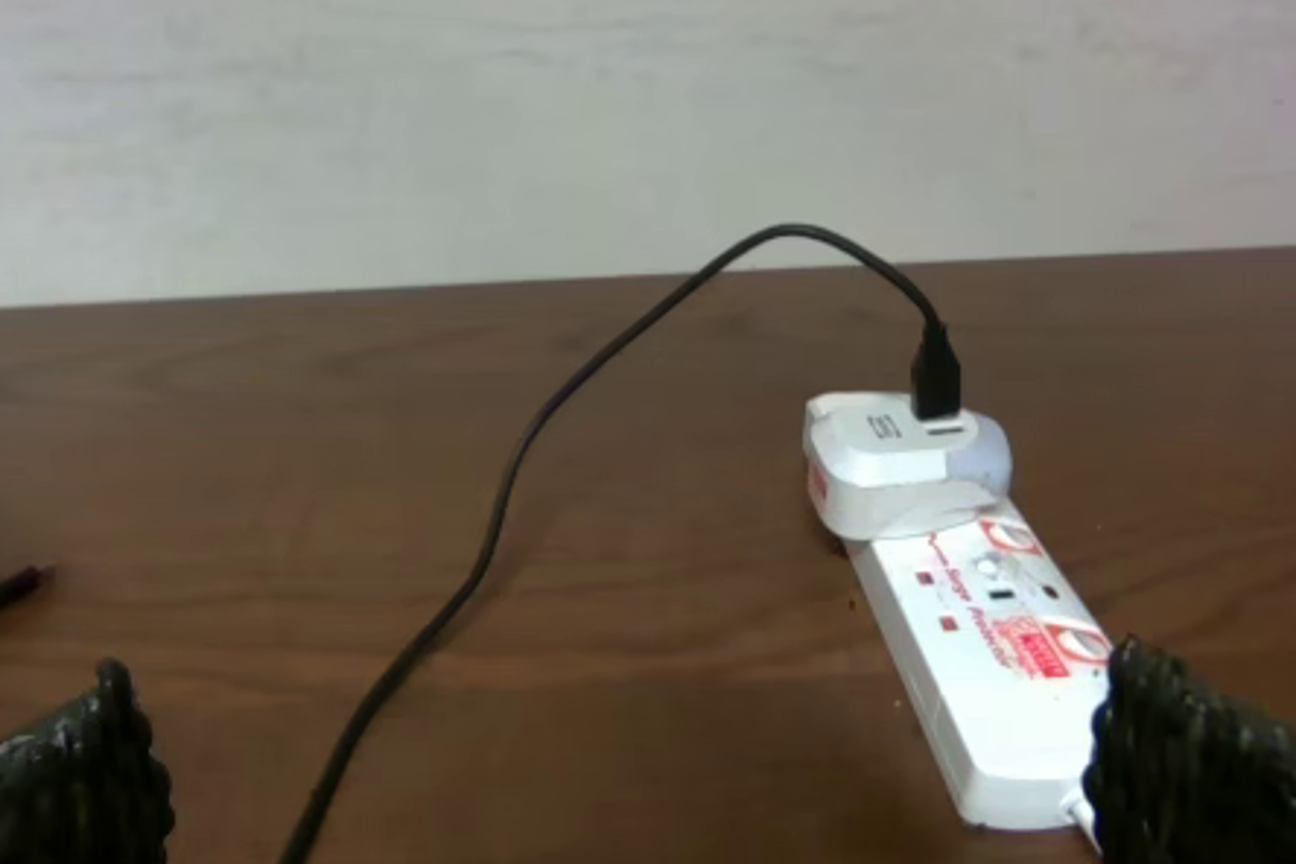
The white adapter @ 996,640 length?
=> around 15.6 centimeters
